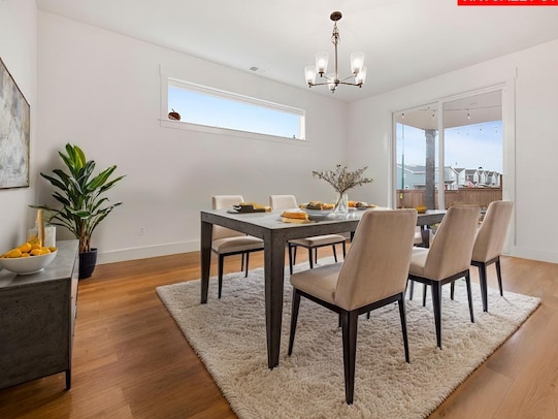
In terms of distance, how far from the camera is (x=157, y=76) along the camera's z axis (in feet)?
12.5

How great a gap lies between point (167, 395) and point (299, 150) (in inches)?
177

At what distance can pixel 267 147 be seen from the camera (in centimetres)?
484

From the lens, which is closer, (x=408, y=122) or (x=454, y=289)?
(x=454, y=289)

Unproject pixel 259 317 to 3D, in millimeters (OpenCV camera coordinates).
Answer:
(-137, 777, 2041)

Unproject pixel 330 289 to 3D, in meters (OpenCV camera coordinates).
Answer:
(0.25, 0.39, 1.36)

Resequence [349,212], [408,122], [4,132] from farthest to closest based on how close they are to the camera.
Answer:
1. [408,122]
2. [349,212]
3. [4,132]

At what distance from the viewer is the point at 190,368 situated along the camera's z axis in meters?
1.52

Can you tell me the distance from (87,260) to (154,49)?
2.79 meters

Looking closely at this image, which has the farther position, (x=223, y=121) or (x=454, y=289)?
(x=223, y=121)

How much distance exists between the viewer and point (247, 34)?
3387 mm

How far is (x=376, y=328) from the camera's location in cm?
185

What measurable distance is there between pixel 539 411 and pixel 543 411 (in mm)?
13

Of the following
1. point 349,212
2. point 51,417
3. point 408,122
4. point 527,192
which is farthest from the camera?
point 408,122

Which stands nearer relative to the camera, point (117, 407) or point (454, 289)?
point (117, 407)

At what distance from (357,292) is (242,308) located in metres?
1.19

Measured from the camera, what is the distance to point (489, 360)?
1.51 metres

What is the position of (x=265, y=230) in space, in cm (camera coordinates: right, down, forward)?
(-7, 11, 148)

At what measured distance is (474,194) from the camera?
172 inches

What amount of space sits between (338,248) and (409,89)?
3.16 m

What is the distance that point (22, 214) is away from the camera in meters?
2.36

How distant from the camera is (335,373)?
142 centimetres

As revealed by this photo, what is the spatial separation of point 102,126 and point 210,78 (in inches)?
64.6
